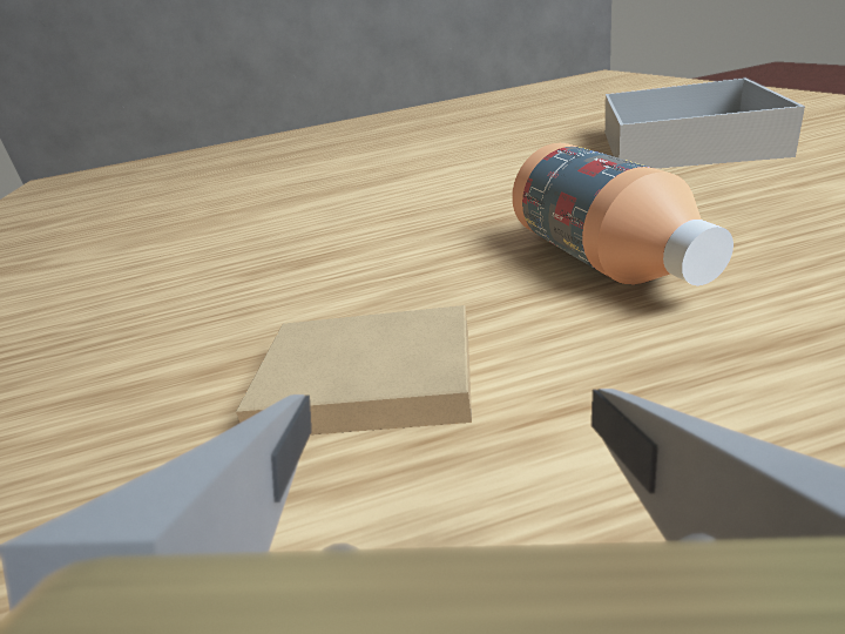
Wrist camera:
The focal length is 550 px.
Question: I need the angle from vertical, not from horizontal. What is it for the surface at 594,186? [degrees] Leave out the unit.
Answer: 52

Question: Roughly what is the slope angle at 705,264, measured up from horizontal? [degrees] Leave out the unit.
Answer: 90

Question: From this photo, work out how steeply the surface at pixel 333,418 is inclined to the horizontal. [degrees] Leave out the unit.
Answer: 90

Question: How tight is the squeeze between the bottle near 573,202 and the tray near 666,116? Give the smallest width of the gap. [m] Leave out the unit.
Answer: 0.13

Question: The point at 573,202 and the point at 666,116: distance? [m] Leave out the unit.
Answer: 0.39

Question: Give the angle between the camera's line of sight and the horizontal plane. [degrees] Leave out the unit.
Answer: 29

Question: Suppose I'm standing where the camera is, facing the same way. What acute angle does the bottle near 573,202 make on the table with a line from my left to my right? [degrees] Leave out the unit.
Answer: 71

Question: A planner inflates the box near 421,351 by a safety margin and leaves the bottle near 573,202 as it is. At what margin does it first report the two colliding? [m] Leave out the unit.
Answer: 0.08

